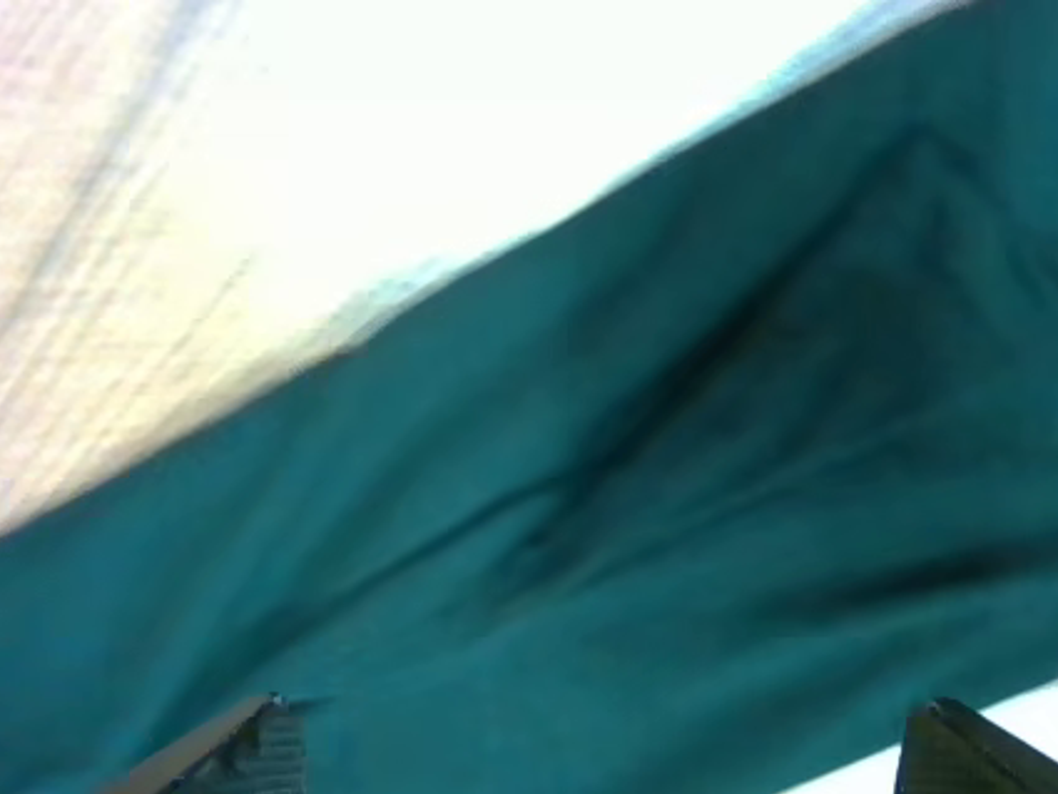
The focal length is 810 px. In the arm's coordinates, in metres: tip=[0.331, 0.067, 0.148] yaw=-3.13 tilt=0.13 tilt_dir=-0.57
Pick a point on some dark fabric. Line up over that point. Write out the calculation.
Dark fabric: pixel (820, 451)
Spot straight below the gripper: (659, 378)
Offset right in the picture ≈ 0.049 m
Offset up in the picture ≈ -0.021 m
Picture right, in the arm's axes = (cos(yaw), sin(yaw)) = (cos(-3.13), sin(-3.13)) = (-1.000, -0.012)
Picture up, in the arm's axes = (-sin(yaw), cos(yaw)) = (0.012, -1.000)
Move = offset right × picture right + offset up × picture up = 0.049 × (-1.000, -0.012) + (-0.021) × (0.012, -1.000) = (-0.049, 0.020) m
Goal = tip + move = (0.331, 0.067) + (-0.049, 0.020) = (0.282, 0.087) m
Distance to move = √((-0.049)² + 0.020²) = 0.053 m
Lined up before the move (within 0.02 m)? 0.053 ≥ 0.02, so no
